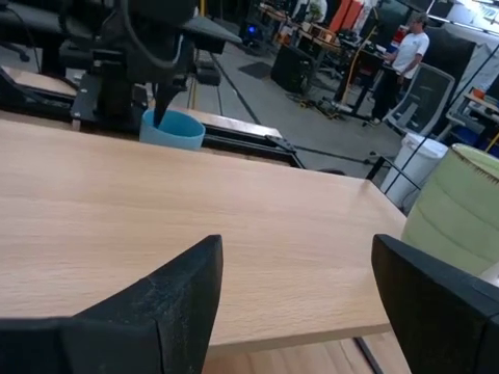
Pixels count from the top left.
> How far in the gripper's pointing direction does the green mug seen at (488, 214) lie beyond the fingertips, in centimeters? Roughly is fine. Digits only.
11
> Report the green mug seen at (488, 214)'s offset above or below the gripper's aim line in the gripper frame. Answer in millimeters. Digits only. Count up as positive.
-41
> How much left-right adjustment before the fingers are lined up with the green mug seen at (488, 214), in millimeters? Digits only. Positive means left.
-138
